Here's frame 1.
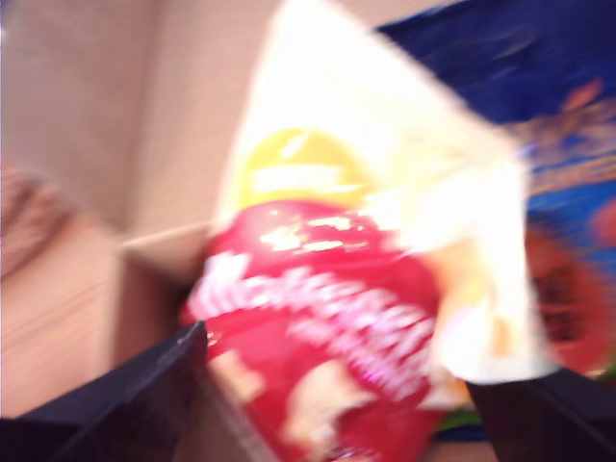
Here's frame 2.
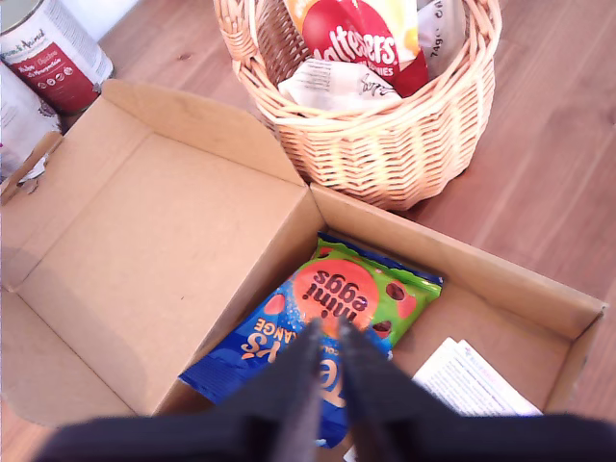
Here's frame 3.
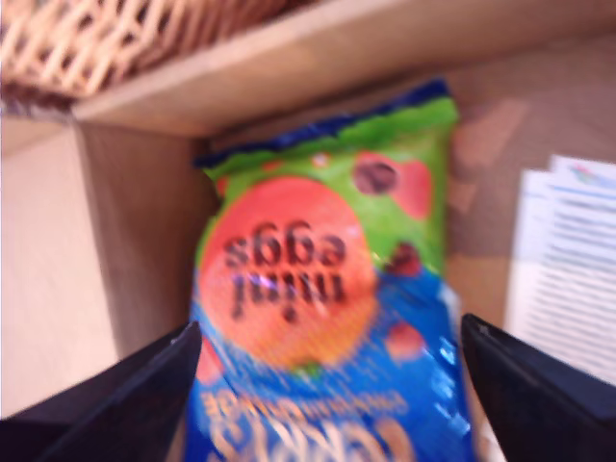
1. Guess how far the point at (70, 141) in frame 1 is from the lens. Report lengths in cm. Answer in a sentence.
Along the camera's viewing axis, the point at (70, 141) in frame 1 is 18.4 centimetres out.
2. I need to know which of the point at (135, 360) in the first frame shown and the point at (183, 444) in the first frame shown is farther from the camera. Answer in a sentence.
Of the point at (135, 360) in the first frame shown and the point at (183, 444) in the first frame shown, the one with the larger depth is the point at (183, 444) in the first frame shown.
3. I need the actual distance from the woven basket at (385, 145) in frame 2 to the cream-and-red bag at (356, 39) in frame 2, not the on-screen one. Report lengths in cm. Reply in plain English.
Straight-line distance, the woven basket at (385, 145) in frame 2 to the cream-and-red bag at (356, 39) in frame 2: 8.2 centimetres.
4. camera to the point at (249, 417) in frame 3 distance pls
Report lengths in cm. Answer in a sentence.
Seen from the camera, the point at (249, 417) in frame 3 lies at a depth of 14.5 centimetres.
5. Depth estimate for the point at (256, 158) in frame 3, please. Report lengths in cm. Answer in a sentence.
The distance between the lens and the point at (256, 158) in frame 3 is 16.5 centimetres.
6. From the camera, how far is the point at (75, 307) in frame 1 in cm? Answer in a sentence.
The z-distance from the camera to the point at (75, 307) in frame 1 is 25.8 centimetres.
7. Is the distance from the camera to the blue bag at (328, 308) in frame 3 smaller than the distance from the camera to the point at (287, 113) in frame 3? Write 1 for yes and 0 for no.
1
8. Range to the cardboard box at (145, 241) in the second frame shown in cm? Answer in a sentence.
The estimated depth of the cardboard box at (145, 241) in the second frame shown from the camera is 34.9 centimetres.
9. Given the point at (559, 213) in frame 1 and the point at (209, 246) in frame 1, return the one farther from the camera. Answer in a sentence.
Comparing the point at (559, 213) in frame 1 with the point at (209, 246) in frame 1, the object at greater depth is the point at (209, 246) in frame 1.
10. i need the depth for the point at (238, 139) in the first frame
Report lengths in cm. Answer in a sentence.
Looking through the camera, the point at (238, 139) in the first frame is about 20.0 centimetres away.
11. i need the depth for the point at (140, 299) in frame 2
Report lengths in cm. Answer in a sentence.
The estimated depth of the point at (140, 299) in frame 2 from the camera is 32.5 centimetres.
